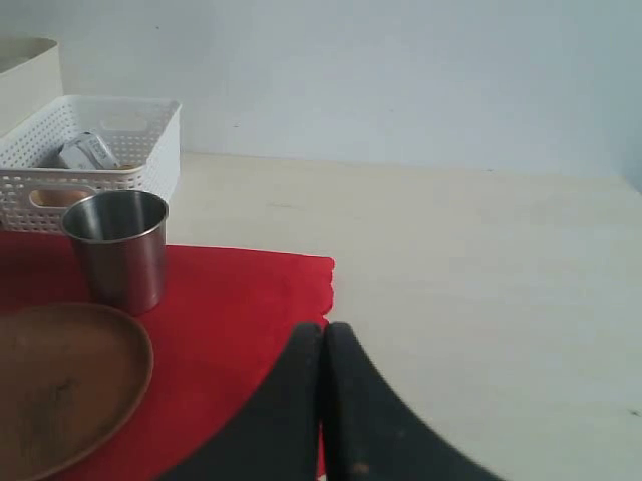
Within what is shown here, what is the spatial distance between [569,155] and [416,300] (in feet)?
1.230

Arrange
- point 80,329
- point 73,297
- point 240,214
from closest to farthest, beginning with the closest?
point 80,329 → point 73,297 → point 240,214

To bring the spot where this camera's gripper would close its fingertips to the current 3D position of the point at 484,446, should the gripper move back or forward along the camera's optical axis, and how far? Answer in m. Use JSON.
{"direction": "forward", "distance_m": 0.202}

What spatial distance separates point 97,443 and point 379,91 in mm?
507

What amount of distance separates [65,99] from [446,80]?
1.542 ft

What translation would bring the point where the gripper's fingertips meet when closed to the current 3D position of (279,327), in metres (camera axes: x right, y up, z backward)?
(-0.033, -0.051, -0.271)

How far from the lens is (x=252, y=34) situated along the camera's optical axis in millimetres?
615

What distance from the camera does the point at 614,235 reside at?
22.08 inches

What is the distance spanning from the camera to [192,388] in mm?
336

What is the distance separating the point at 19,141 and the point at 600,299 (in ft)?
1.927

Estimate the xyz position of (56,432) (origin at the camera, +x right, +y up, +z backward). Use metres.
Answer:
(-0.157, -0.127, -0.299)

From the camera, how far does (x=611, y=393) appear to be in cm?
36.5

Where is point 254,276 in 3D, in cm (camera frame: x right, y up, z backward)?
(-5.8, -5.0, -43.9)

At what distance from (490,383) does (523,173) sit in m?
0.409

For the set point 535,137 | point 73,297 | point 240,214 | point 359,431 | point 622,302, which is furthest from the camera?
point 535,137

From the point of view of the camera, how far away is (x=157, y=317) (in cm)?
39.4

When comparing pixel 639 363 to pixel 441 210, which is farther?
pixel 441 210

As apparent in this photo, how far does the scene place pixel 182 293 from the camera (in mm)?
418

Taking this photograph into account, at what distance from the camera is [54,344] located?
358 millimetres

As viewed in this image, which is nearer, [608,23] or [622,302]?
[622,302]

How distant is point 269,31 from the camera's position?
0.611 meters

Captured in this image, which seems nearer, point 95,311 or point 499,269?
point 95,311

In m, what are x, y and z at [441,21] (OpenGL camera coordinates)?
(0.146, 0.236, -0.591)

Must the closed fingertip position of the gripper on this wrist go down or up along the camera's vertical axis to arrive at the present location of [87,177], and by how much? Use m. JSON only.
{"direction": "up", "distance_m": 0.071}

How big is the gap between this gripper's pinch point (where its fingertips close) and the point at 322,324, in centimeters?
28.3

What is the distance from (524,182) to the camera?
670 mm

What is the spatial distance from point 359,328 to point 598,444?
0.180 m
